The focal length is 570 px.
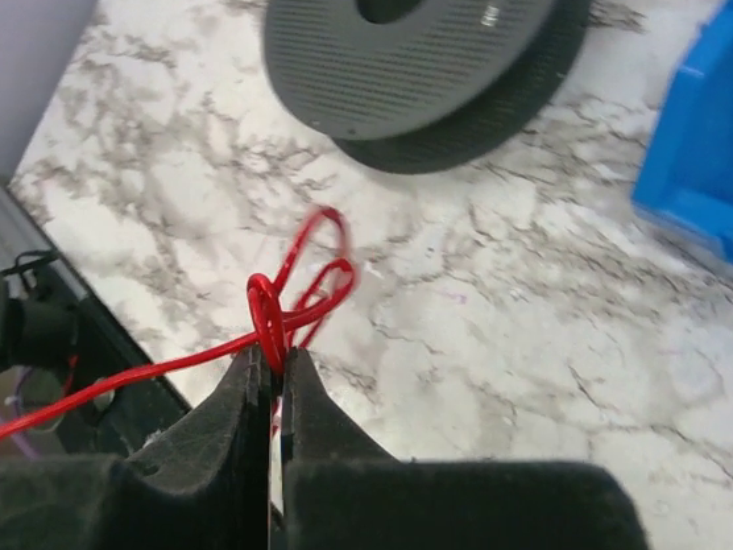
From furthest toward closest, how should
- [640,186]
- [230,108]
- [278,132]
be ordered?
1. [230,108]
2. [278,132]
3. [640,186]

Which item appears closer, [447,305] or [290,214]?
[447,305]

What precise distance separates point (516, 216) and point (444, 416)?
0.418ft

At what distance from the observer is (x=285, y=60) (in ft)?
1.24

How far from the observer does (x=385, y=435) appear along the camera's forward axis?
1.207 feet

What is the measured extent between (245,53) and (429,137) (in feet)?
0.68

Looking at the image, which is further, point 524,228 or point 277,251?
point 277,251

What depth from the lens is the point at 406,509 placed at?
0.03 metres

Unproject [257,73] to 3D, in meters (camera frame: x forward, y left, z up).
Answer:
(0.480, 0.093, 0.171)

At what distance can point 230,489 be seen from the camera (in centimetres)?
6.7

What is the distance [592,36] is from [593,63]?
1.8cm

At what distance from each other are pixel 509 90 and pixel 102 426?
430 millimetres

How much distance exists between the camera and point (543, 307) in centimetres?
33.9

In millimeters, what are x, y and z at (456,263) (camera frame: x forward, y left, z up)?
(368, -55, 7)

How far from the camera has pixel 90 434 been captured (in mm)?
494

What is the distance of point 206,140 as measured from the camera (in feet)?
1.62

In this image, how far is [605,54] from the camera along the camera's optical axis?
349mm

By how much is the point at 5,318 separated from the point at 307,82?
0.32 m

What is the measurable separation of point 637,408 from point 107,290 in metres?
0.45

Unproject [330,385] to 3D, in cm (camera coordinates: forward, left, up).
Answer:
(39.3, 2.6, -7.6)

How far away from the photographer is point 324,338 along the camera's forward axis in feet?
1.32

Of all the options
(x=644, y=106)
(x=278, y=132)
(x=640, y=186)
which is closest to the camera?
(x=640, y=186)

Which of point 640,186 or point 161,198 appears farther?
point 161,198
